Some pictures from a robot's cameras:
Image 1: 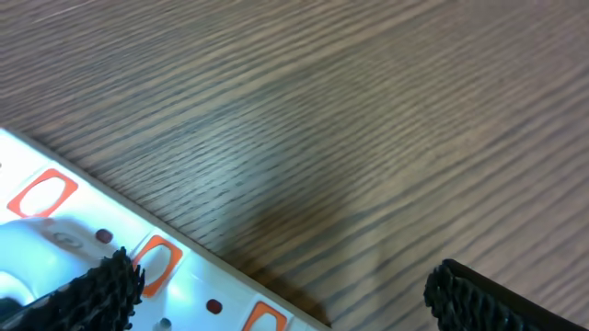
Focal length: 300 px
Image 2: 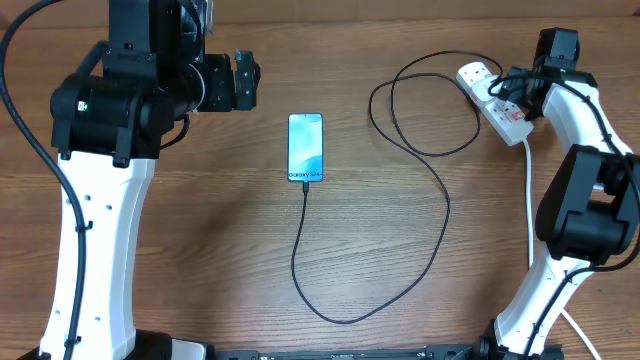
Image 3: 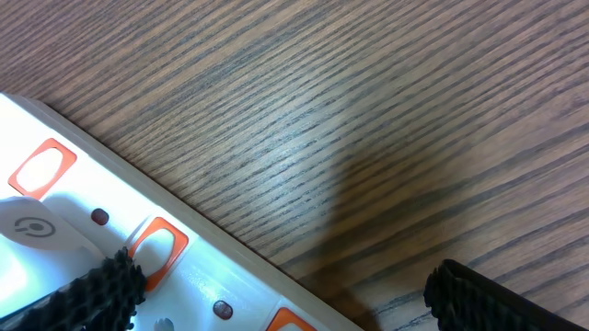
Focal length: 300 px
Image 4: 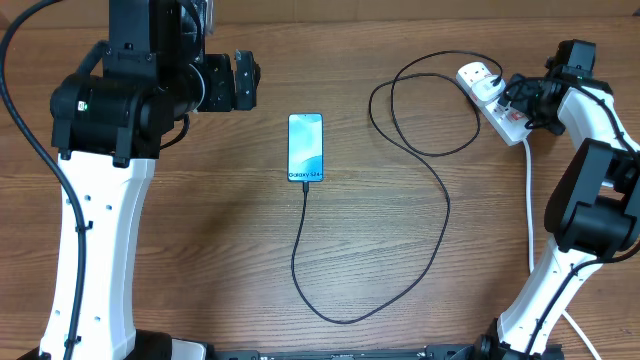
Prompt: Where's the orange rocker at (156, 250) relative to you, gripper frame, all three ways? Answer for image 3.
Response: left by 4.6 cm, up by 0.3 cm and forward by 0.7 cm

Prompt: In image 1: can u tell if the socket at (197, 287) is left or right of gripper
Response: left

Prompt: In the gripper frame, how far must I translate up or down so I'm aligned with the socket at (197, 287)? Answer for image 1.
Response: down by 2.7 cm

